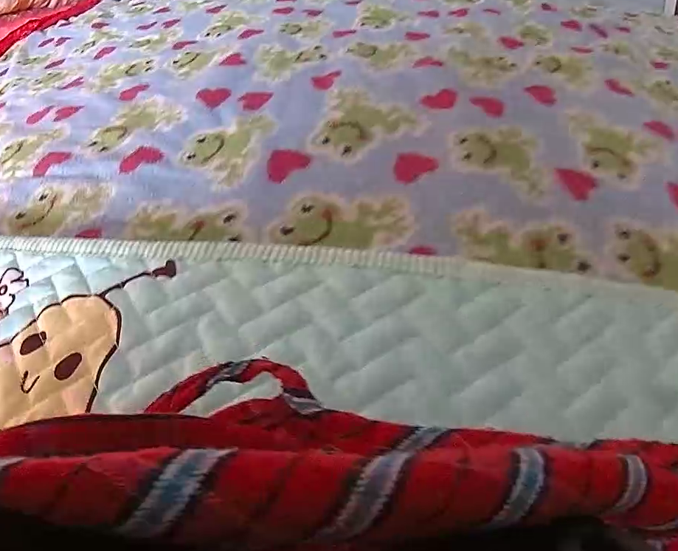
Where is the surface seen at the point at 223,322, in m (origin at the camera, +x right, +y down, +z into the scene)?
(-0.048, 0.019, 0.227)

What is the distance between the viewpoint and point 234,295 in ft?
0.790

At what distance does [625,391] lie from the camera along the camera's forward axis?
19.6cm

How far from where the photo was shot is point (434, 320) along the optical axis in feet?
0.755

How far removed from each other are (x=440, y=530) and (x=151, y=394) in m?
0.151

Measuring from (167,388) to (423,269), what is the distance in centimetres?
12.5

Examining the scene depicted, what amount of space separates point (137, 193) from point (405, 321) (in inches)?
7.42

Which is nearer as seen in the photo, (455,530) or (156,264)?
(455,530)

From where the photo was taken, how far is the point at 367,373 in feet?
0.682

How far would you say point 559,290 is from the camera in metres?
0.244

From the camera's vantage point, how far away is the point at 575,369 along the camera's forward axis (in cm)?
20.7

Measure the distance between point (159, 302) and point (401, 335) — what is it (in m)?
0.106

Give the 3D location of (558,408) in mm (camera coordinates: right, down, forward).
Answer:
(83, 47, 192)

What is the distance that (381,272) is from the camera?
0.255m

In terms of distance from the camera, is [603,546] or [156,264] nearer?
[603,546]

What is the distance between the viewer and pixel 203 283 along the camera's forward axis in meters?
0.247
